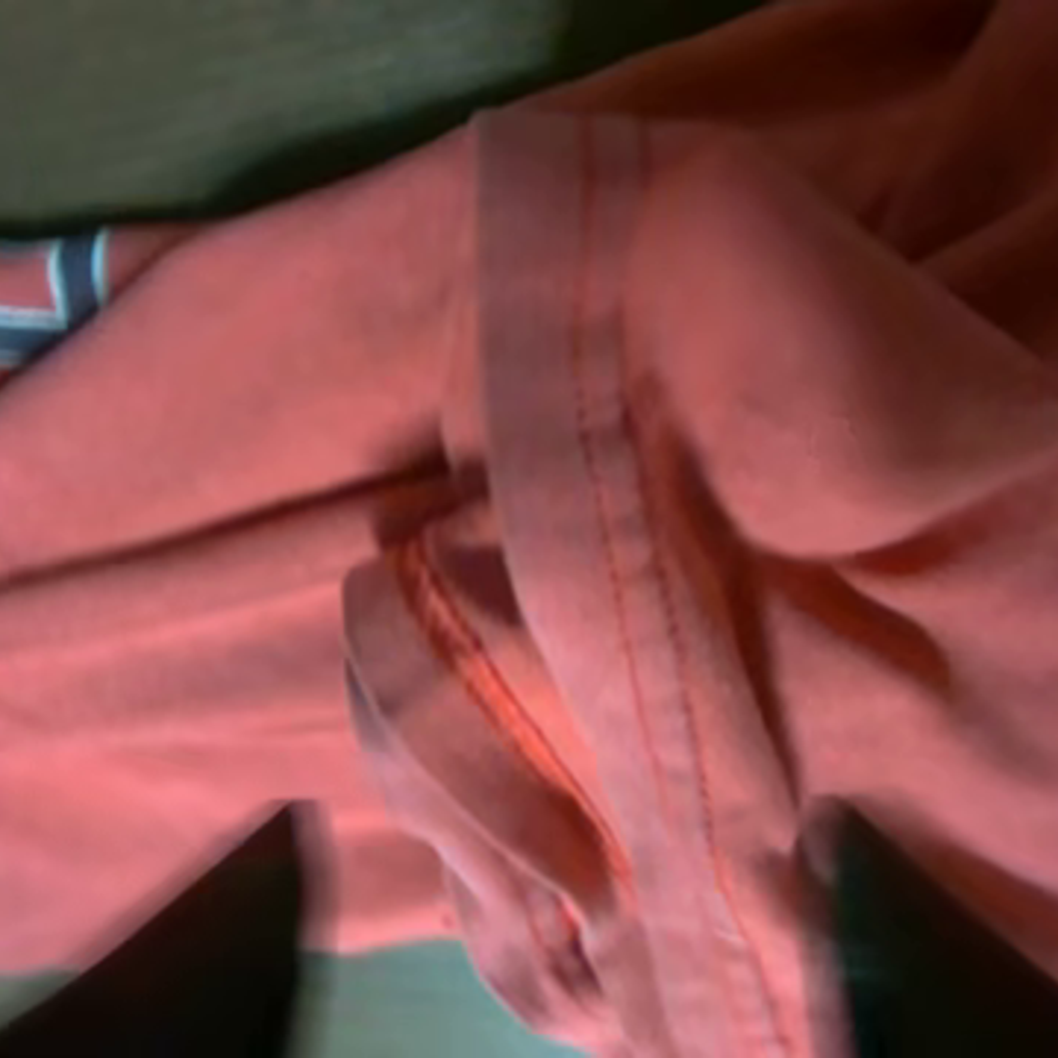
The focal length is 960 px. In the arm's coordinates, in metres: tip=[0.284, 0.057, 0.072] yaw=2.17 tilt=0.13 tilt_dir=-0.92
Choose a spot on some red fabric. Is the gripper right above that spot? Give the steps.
Red fabric: pixel (739, 427)
Spot straight below the gripper: (601, 666)
Gap right in the image ~ 0.016 m
Gap up in the image ~ 0.033 m
Image right, in the arm's axes = (cos(yaw), sin(yaw)) = (cos(2.17), sin(2.17)) = (-0.564, 0.826)
Image up, in the arm's axes = (-sin(yaw), cos(yaw)) = (-0.826, -0.564)
Move = gap right * image right + gap up * image up = 0.016 * (-0.564, 0.826) + 0.033 * (-0.826, -0.564) = (-0.036, -0.005) m
Goal = tip + move = (0.284, 0.057) + (-0.036, -0.005) = (0.248, 0.052) m
Length of the move = sqrt((-0.036)**2 + (-0.005)**2) = 0.036 m
Lined up (within 0.02 m)? 0.036 >= 0.02, so no
